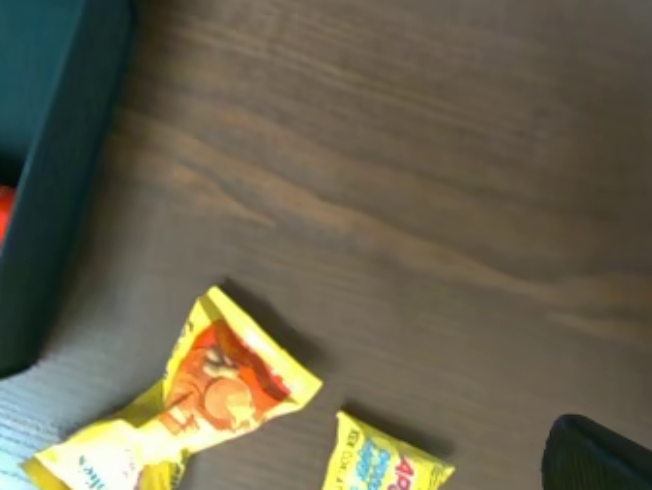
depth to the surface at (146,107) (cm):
30.2
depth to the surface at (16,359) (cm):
25.1
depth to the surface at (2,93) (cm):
28.6
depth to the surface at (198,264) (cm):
29.8
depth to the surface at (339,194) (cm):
31.5
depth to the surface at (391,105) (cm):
32.5
